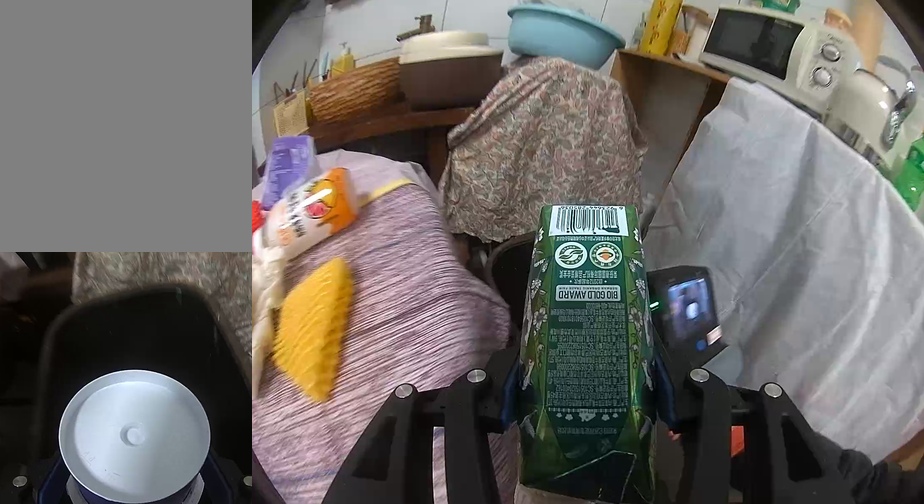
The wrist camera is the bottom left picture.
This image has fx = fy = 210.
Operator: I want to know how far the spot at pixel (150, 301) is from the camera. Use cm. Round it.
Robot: 26cm
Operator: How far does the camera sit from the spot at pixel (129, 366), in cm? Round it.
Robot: 33cm
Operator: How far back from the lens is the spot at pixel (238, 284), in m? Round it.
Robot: 0.42m
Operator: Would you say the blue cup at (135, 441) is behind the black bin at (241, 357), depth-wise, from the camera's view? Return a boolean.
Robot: false
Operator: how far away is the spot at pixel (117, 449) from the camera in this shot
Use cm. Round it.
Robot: 7cm
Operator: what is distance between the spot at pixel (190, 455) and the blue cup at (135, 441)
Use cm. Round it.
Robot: 2cm
